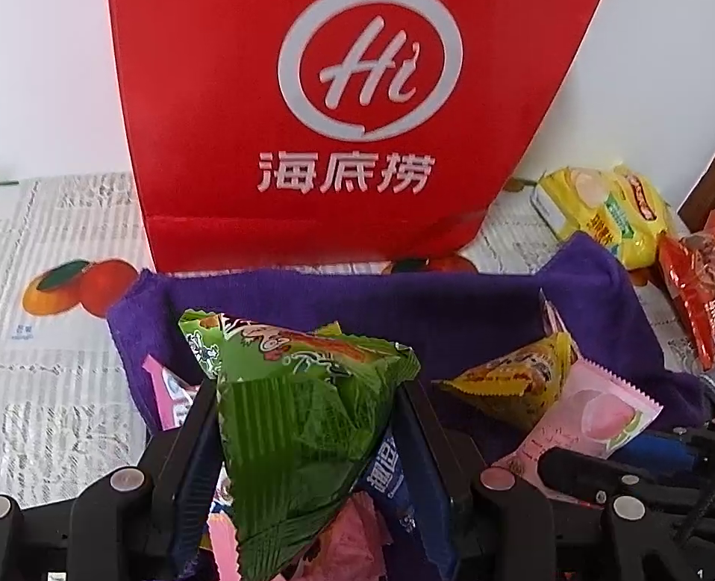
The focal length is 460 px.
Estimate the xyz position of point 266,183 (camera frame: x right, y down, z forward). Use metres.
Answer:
(-0.047, -0.056, 0.232)

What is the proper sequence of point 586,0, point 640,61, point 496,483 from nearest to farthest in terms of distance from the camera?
point 496,483 < point 586,0 < point 640,61

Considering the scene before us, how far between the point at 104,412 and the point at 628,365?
0.34m

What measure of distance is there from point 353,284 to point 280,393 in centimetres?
17.2

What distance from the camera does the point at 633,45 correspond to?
33.4 centimetres

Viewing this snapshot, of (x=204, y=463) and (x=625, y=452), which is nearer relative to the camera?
(x=204, y=463)

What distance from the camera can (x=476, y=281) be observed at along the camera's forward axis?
28.3 centimetres

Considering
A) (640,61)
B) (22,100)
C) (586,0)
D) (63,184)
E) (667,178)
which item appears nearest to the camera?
(586,0)

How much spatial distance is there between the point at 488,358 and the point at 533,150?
242 mm

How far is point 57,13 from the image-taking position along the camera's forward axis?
21.2 cm

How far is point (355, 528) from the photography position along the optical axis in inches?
6.72

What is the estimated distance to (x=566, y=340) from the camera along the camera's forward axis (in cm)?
26.9

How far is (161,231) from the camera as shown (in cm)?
25.0

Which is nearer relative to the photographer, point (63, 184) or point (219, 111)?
point (219, 111)

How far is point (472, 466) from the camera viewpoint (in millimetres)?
84

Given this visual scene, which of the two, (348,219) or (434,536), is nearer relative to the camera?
(434,536)

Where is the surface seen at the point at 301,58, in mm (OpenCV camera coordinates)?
(-22, -97, 174)

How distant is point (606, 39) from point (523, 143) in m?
0.20

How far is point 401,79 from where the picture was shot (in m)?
0.19

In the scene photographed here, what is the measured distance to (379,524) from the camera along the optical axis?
0.634 ft

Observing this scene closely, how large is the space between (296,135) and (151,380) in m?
0.13

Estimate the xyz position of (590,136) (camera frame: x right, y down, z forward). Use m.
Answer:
(0.250, -0.158, 0.419)

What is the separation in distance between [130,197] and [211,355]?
26.6 centimetres
